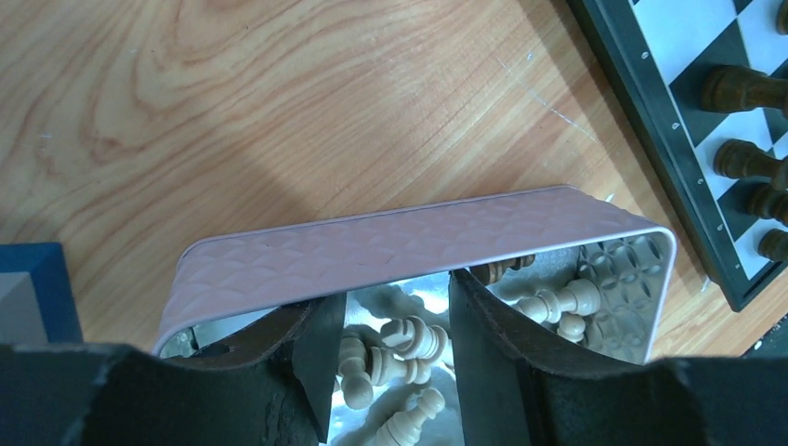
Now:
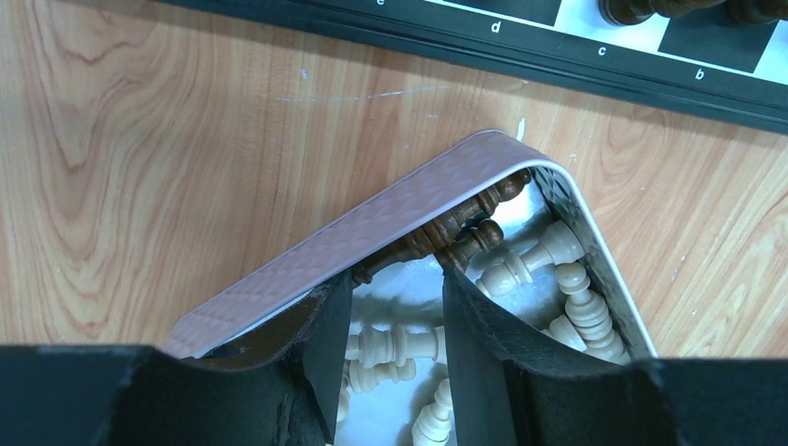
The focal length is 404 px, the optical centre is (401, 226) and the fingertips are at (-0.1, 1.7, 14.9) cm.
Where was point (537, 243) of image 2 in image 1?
[563, 290]
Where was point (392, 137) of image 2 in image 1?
[543, 150]
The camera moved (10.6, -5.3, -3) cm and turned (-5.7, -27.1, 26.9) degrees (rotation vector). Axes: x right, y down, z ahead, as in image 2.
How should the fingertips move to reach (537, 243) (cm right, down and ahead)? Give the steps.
Match in image 1: (563, 290)
Lens distortion: small
With the camera's turn undone = (563, 290) rotated by (5.7, 27.1, -26.9) degrees = (864, 97)
Shift in x = 864 - 537 = 327 px
Pixels from centre = 864 - 401 = 463 px
Depth = (focal length × move right - pixels from centre × move ahead) / shift = (404 × 10.6 - 463 × (-3)) / 327 = (4282.4 - (-1389)) / 327 = 5671.4 / 327 = 17.3 cm
Right of the camera = (x - centre x) × depth / focal length = (537 - 401) × 17.3 / 404 = 5.8 cm
Down from the camera = (y - centre y) × depth / focal length = (243 - 226) × 17.3 / 404 = 0.7 cm
From the fingertips = (right, down, depth) - fingertips = (5.8, 0.7, 17.3) - (-0.1, 1.7, 14.9) = (5.9, -1.0, 2.4) cm
Would closing now pinch that exact spot? no
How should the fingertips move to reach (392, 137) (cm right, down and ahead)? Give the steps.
Match in image 1: (543, 150)
Lens distortion: small
With the camera's turn undone = (543, 150) rotated by (5.7, 27.1, -26.9) degrees = (737, -57)
Shift in x = 737 - 392 = 345 px
Pixels from centre = 737 - 401 = 336 px
Depth = (focal length × move right - pixels from centre × move ahead) / shift = (404 × 10.6 - 336 × (-3)) / 345 = (4282.4 - (-1008)) / 345 = 5290.4 / 345 = 15.3 cm
Right of the camera = (x - centre x) × depth / focal length = (392 - 401) × 15.3 / 404 = -0.3 cm
Down from the camera = (y - centre y) × depth / focal length = (137 - 226) × 15.3 / 404 = -3.4 cm
From the fingertips = (right, down, depth) - fingertips = (-0.3, -3.4, 15.3) - (-0.1, 1.7, 14.9) = (-0.2, -5.1, 0.4) cm
Would closing now pinch that exact spot? no
